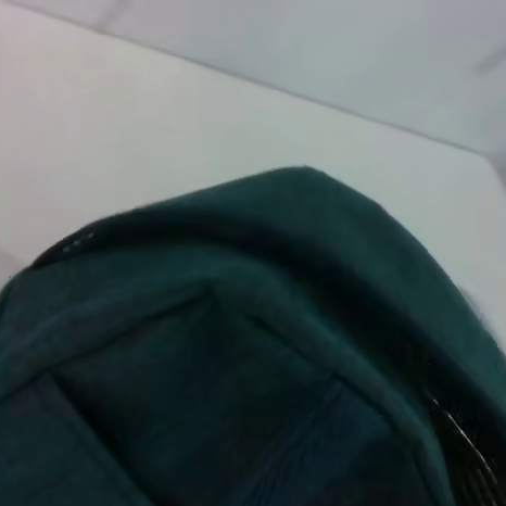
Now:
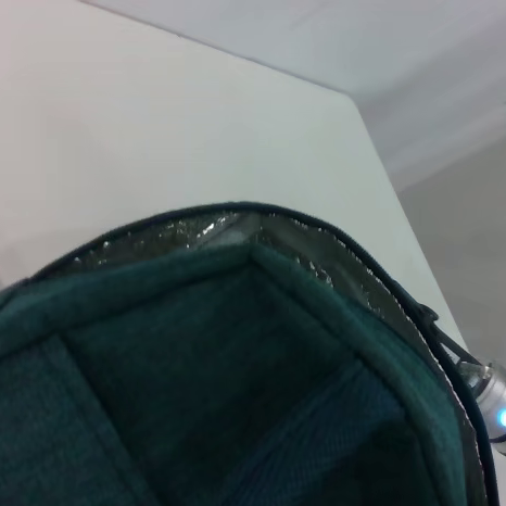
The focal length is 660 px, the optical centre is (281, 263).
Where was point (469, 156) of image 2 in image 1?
out of view
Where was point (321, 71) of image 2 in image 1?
[461, 134]
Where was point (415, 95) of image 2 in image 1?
out of view
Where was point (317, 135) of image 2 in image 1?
[457, 194]
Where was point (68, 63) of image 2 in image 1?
[250, 135]
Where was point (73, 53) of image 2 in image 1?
[253, 127]
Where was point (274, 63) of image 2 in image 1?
[416, 128]
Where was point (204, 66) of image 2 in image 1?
[356, 134]
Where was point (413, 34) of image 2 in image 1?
out of view
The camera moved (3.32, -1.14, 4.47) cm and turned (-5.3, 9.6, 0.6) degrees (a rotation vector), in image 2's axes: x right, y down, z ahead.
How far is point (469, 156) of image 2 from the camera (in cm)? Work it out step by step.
Same point in image 1: out of view, so can't triangulate
Estimated depth ≈ 157.5 cm
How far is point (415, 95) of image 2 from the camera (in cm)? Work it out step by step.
Same point in image 1: out of view, so can't triangulate
Estimated depth ≈ 98.4 cm
